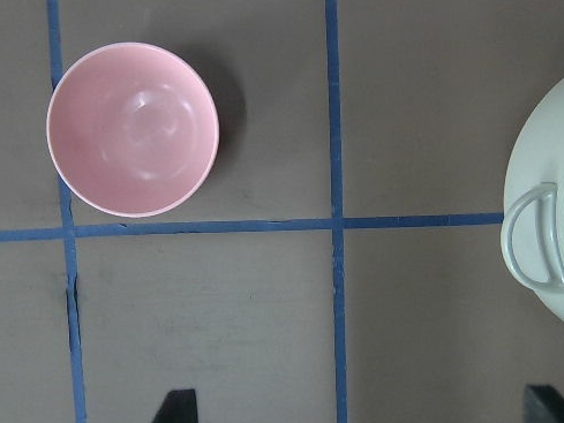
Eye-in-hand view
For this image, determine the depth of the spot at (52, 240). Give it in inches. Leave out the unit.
19.4

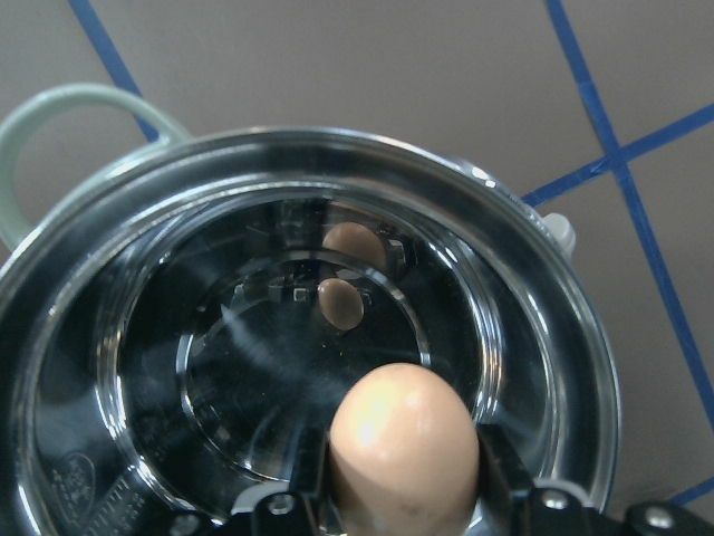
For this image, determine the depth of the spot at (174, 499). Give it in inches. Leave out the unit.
10.8

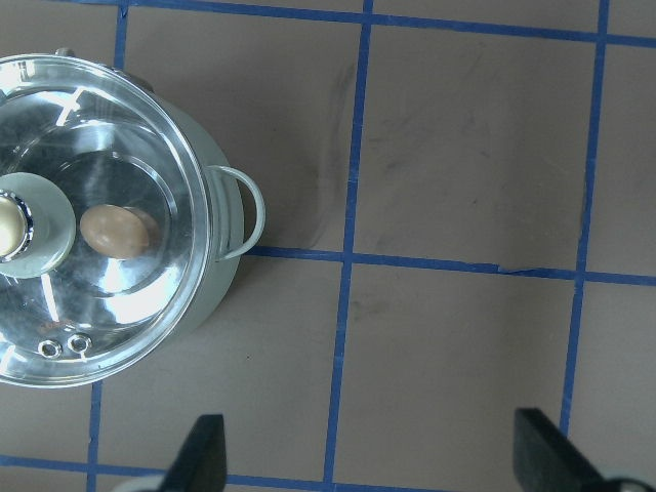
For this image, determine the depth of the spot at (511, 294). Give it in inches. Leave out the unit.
19.0

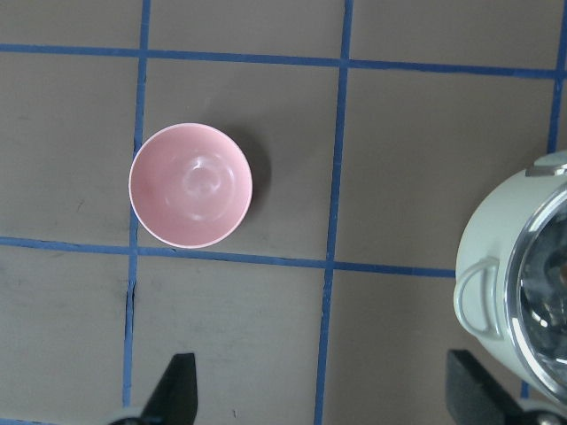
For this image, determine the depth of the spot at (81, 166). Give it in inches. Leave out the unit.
19.8

